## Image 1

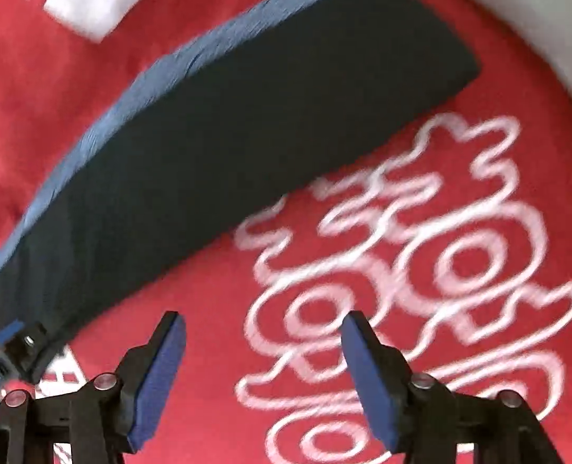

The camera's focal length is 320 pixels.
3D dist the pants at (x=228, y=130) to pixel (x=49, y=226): 23.3 cm.
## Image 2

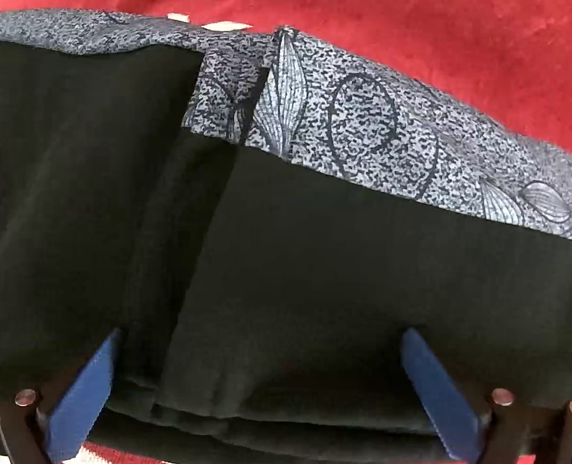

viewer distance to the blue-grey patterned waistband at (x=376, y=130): 16.1 cm.
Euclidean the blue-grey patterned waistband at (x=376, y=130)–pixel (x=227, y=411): 15.2 cm.
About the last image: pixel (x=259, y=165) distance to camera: 15.0 cm.
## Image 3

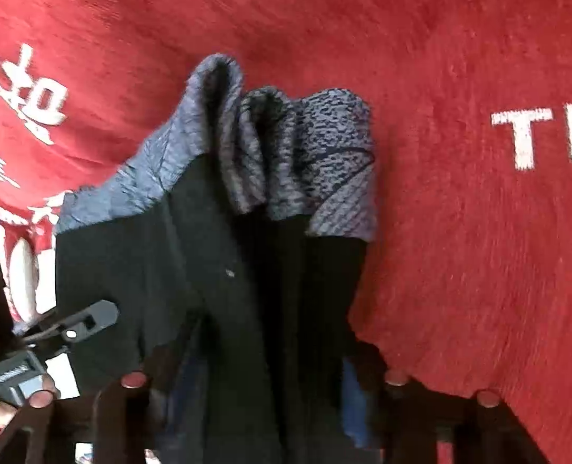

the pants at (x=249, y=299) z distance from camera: 10.7 cm.
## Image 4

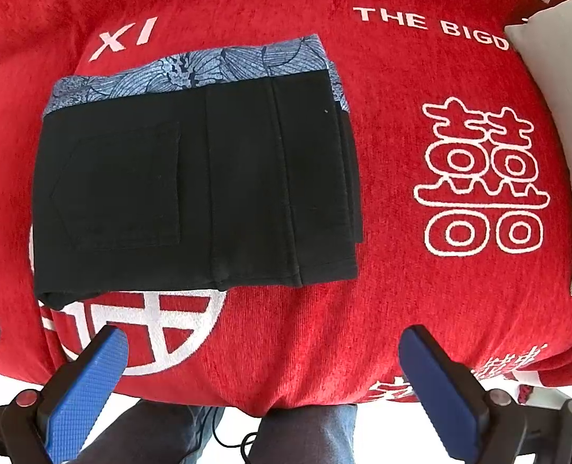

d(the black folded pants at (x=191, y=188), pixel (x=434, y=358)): 18.0 cm.
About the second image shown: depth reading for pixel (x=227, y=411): 11.5 cm.
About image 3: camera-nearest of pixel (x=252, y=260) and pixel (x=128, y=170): Pixel (x=252, y=260).
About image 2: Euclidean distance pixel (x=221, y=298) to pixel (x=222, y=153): 7.2 cm.
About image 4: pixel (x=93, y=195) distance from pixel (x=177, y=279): 9.1 cm.
